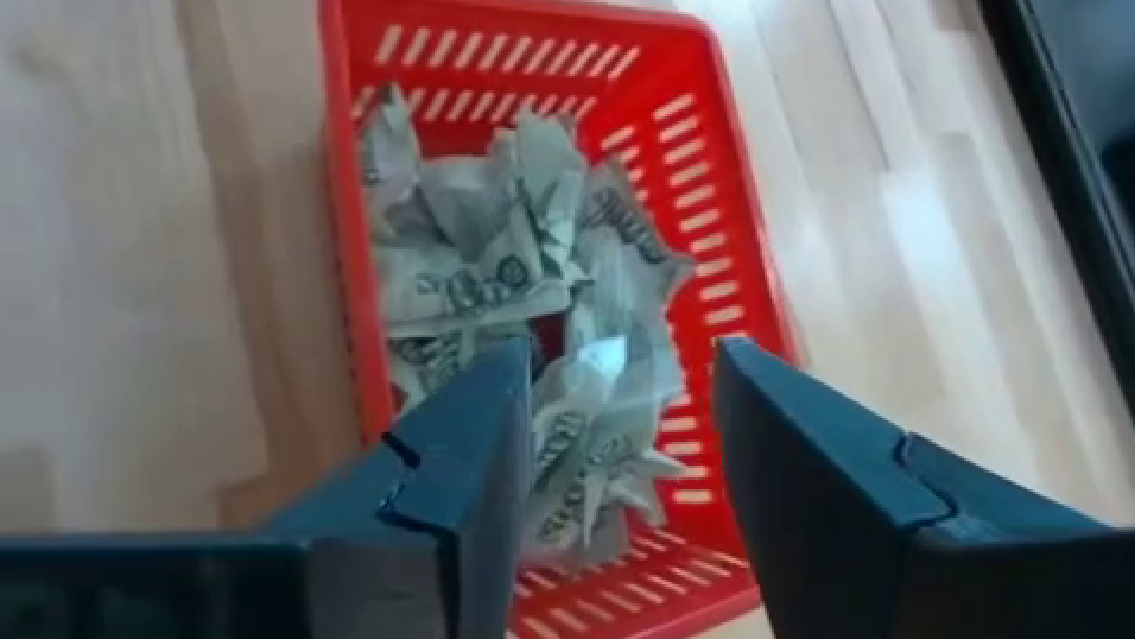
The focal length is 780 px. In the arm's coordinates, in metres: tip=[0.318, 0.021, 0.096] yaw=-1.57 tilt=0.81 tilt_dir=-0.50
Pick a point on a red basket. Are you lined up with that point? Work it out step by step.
Red basket: at (487, 51)
Where the gripper would land if it went straight down: (414, 440)
Offset right in the picture ≈ 0.001 m
Offset up in the picture ≈ 0.094 m
Picture right, in the arm's axes = (cos(yaw), sin(yaw)) = (cos(-1.57), sin(-1.57)) = (0.001, -1.000)
Picture up, in the arm's axes = (-sin(yaw), cos(yaw)) = (1.000, 0.001)
Move = offset right × picture right + offset up × picture up = 0.001 × (0.001, -1.000) + 0.094 × (1.000, 0.001) = (0.094, -0.001) m
Target = tip + move = (0.318, 0.021) + (0.094, -0.001) = (0.412, 0.020) m
Length of the move = √(0.094² + (-0.001)²) = 0.094 m
Lined up (within 0.02 m)? 0.094 ≥ 0.02, so no
